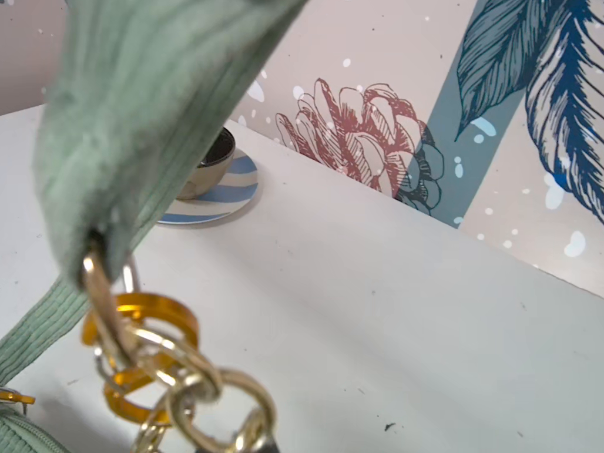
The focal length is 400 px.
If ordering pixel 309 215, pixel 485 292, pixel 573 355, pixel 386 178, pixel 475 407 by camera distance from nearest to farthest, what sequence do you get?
pixel 475 407
pixel 573 355
pixel 485 292
pixel 309 215
pixel 386 178

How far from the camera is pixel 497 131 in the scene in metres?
0.51

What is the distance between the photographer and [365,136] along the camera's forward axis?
0.59 meters

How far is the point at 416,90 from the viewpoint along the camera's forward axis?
0.54 metres

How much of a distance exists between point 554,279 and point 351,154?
0.28 m

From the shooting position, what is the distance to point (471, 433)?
1.037ft

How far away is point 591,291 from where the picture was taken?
1.675 ft

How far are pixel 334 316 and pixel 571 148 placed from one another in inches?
12.75

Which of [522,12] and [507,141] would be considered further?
[507,141]

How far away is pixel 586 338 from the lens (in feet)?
1.39

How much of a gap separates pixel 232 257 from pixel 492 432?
0.25 m

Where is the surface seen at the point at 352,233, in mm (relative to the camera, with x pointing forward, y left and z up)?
(476, -54, -8)

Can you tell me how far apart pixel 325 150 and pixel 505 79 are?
0.23 meters

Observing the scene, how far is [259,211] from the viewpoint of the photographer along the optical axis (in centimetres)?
47.0

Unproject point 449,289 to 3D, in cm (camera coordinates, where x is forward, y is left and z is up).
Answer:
(43.6, -14.5, -6.0)

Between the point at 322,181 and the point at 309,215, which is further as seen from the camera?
the point at 322,181

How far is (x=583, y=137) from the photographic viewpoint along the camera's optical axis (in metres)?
0.48

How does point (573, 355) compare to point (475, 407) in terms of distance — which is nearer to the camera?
point (475, 407)

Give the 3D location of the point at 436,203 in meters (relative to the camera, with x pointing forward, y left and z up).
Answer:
(0.569, -0.173, 0.028)

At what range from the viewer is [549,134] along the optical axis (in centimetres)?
49.2

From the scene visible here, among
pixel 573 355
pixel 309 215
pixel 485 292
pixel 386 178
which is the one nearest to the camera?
pixel 573 355

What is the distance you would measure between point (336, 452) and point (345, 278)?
0.17 metres

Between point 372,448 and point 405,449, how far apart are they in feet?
0.08
